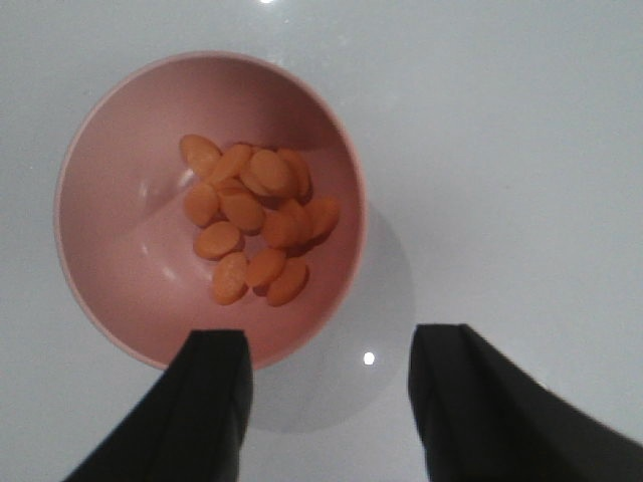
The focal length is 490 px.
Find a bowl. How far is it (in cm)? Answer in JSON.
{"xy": [137, 276], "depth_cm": 23.9}
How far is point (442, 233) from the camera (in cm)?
25.0
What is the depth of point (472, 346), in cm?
10.4
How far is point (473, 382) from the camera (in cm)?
9.5
